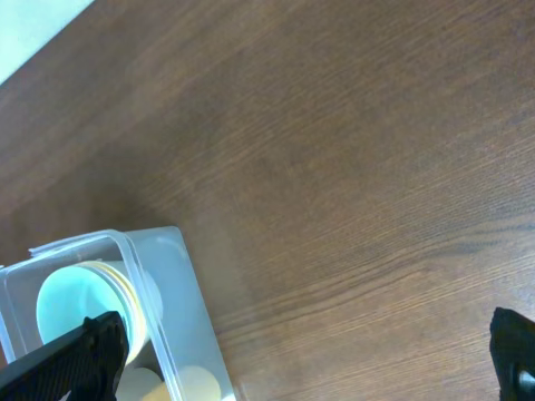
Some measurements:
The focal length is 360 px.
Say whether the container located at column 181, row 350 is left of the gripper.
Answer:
yes
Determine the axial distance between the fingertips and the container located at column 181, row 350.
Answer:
17.3 cm
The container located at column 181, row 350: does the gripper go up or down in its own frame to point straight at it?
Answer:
down
